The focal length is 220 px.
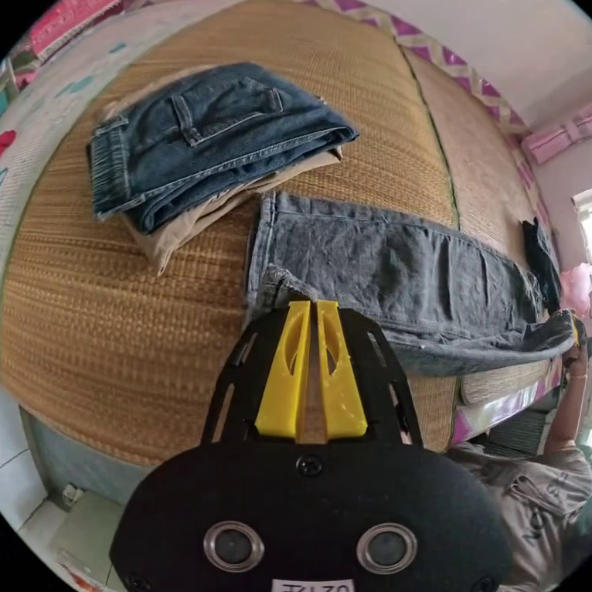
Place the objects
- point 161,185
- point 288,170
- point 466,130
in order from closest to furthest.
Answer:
point 161,185
point 288,170
point 466,130

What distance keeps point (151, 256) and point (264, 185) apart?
0.807ft

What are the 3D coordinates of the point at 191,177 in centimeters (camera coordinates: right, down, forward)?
(-16.5, -18.2, 29.0)

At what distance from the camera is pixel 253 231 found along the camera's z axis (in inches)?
15.51

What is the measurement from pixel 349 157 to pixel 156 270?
1.648 ft

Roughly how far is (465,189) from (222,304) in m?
0.92

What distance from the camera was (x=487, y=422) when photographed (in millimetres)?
534

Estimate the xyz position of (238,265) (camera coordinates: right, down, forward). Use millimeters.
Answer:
(-104, -55, 386)

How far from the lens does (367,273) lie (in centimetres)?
43.9

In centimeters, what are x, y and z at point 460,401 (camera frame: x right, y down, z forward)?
(48.2, 31.6, 48.5)

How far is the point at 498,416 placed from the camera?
1.831 ft

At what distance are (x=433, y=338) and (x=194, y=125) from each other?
2.245 feet

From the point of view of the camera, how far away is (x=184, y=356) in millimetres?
345

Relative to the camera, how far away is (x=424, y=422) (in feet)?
1.41

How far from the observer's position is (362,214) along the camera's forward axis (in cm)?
45.2

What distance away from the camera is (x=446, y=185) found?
576 millimetres

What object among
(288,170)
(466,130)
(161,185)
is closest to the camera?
(161,185)

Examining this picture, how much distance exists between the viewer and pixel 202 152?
0.29 meters

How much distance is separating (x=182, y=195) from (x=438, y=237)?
608 mm

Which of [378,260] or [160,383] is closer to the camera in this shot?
[160,383]

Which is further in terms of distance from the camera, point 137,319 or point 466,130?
point 466,130

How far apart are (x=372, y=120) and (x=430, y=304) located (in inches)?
23.43
